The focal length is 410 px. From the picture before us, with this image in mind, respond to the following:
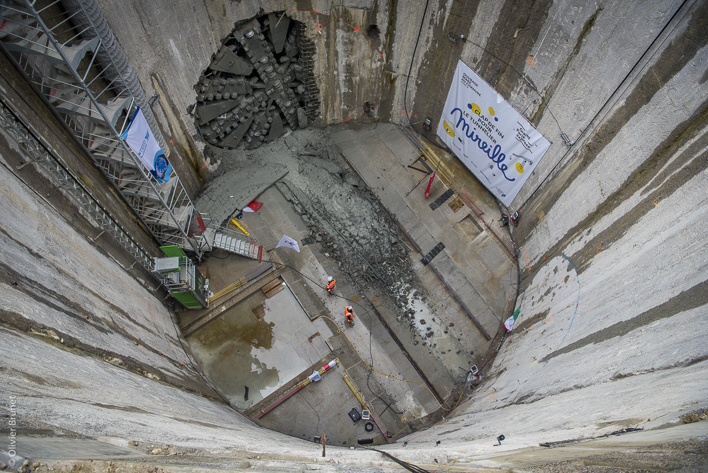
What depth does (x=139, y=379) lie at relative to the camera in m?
7.03

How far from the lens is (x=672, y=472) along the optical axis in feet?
13.3

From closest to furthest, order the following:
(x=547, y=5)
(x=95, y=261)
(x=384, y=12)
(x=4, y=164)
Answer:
(x=4, y=164), (x=95, y=261), (x=547, y=5), (x=384, y=12)

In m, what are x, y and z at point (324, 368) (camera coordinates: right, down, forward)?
(-0.72, 3.23, 10.07)

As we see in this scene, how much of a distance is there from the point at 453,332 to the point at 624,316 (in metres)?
4.58

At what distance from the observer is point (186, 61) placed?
1039 centimetres

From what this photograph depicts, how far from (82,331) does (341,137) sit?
964 centimetres

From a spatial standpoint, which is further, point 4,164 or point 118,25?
point 118,25

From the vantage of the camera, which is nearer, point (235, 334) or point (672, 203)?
point (672, 203)

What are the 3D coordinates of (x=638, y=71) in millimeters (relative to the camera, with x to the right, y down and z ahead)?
(5800, -3371, 8406)

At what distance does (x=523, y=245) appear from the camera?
38.1 ft

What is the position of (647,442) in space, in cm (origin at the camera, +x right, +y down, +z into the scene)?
(337, 237, 474)

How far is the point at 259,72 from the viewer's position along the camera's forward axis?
11930mm

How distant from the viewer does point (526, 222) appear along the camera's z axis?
1155cm

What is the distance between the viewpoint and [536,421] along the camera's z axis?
6668 millimetres

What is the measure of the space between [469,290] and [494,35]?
6.77 metres

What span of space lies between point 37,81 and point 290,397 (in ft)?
26.9

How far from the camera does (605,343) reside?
7.21 m

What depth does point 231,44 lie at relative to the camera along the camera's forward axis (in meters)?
11.3

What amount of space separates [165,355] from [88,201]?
3.44 m

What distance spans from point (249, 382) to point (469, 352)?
223 inches

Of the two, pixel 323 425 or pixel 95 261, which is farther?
pixel 323 425

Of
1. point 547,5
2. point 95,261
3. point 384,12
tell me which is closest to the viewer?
point 95,261
